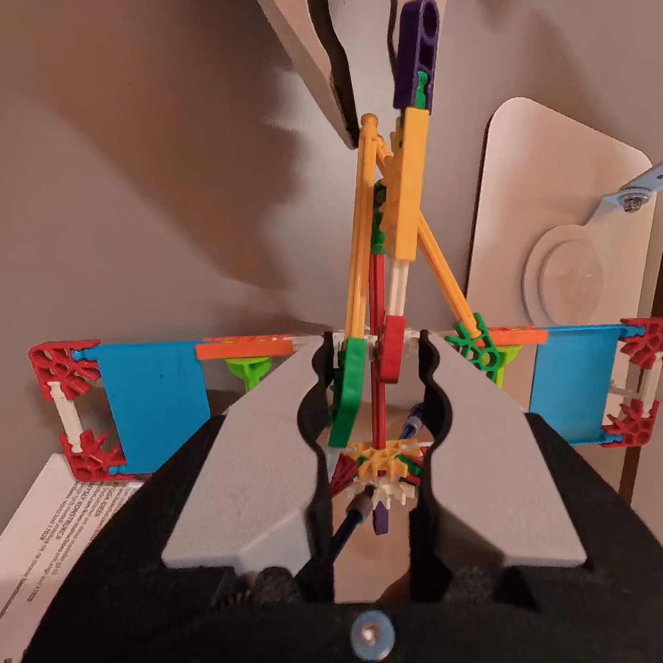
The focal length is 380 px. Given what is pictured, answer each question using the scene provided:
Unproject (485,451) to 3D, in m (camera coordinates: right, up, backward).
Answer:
(0.034, -0.026, -0.076)

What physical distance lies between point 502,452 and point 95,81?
231mm

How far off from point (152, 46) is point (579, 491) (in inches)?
9.80

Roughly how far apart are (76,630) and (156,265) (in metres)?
0.17

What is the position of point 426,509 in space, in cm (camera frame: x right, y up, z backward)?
(2.0, -3.8, -7.4)

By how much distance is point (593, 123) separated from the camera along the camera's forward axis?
0.912 feet

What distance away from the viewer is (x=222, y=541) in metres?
0.06

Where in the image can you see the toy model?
(383, 293)

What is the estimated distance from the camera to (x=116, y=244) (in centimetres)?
20.0

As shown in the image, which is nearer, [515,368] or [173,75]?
[173,75]

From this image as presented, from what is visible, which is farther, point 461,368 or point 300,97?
point 300,97

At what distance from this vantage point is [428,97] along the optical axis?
0.348 ft

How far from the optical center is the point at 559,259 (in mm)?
258

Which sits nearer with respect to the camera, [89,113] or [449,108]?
[89,113]

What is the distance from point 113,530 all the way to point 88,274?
161mm

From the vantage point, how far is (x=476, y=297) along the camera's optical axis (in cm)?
25.0

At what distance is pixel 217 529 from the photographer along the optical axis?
0.07m

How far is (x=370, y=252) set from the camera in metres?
0.13
